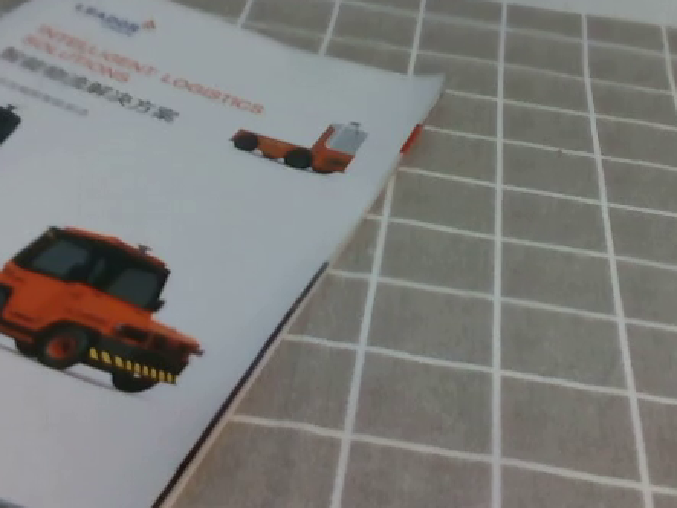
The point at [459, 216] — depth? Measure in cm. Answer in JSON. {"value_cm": 38.7}
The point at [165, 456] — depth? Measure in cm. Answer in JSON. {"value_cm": 27.7}
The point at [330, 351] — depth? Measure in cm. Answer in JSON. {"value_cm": 31.9}
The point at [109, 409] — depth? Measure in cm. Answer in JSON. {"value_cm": 28.8}
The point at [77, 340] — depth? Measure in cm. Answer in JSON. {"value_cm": 30.8}
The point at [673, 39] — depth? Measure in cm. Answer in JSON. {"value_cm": 53.7}
